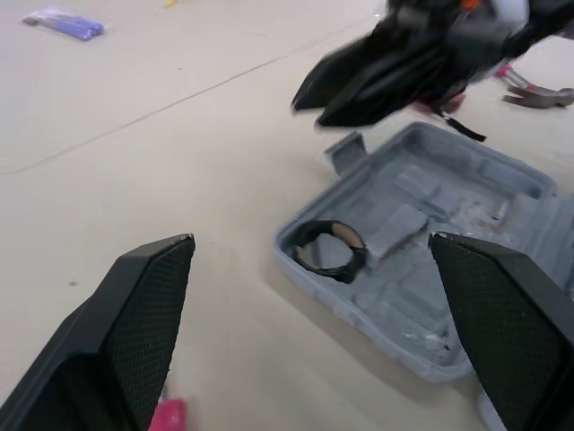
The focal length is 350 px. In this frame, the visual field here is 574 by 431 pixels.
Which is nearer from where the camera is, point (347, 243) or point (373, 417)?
point (373, 417)

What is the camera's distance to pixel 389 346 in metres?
0.175

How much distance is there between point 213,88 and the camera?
0.376 m

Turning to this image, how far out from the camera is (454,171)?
0.915ft

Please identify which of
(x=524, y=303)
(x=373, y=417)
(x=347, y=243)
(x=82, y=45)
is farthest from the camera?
(x=82, y=45)

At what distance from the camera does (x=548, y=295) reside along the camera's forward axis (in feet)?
0.210

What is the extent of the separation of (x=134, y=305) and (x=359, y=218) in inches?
7.47

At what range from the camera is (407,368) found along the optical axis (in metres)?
0.177

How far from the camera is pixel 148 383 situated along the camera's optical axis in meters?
0.072

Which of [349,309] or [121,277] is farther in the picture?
[349,309]

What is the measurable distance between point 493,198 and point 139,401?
26.9 centimetres

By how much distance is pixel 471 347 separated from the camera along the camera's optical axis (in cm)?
8.1

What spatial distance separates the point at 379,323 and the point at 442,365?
0.117 ft

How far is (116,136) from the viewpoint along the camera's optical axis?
310mm

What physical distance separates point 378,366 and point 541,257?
12.1 centimetres

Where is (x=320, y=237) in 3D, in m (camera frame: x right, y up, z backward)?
(0.023, -0.014, -0.224)

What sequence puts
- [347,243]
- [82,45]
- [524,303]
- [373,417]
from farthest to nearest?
[82,45]
[347,243]
[373,417]
[524,303]

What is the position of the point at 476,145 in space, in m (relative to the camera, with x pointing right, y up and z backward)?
(0.147, 0.054, -0.265)

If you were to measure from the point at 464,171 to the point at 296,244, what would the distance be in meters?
0.155

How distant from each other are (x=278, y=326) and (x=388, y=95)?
5.45 inches

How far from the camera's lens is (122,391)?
2.49 inches

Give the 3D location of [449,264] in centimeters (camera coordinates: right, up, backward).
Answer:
(4.4, -1.3, -9.3)

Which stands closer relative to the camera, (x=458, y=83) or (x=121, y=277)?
(x=121, y=277)
